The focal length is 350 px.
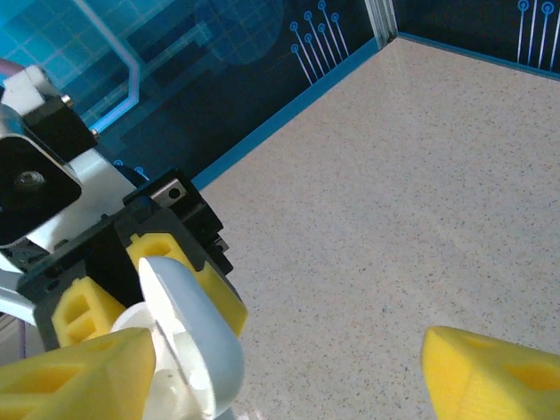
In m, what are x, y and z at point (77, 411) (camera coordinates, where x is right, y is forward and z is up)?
(-0.036, 0.061, -0.036)

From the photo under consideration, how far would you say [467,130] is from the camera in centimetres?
53.5

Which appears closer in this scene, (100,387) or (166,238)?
(100,387)

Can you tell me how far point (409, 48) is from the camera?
0.724m

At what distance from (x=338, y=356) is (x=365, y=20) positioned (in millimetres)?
729

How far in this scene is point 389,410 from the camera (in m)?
0.364

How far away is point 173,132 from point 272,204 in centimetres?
28.7

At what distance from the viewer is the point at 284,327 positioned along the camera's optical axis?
0.478 metres

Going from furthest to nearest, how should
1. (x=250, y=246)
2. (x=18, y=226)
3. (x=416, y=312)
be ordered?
1. (x=250, y=246)
2. (x=416, y=312)
3. (x=18, y=226)

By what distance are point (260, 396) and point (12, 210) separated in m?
0.393

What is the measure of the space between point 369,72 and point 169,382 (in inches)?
29.82

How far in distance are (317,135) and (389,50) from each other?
0.264 metres

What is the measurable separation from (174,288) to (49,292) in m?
0.078

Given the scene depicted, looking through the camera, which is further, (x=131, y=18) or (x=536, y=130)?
(x=131, y=18)

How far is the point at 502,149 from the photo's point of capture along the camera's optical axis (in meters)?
0.488

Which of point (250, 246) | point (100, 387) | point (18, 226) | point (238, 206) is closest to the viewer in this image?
point (100, 387)

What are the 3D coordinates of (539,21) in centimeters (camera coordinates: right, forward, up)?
(38.3, 51.4, 27.9)

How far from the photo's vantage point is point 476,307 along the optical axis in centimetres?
38.5

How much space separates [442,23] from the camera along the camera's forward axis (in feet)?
2.225

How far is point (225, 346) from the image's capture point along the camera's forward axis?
0.095 metres

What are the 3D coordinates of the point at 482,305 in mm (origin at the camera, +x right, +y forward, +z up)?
(226, 384, -107)

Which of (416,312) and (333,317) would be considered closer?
(416,312)

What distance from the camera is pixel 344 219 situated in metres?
0.541
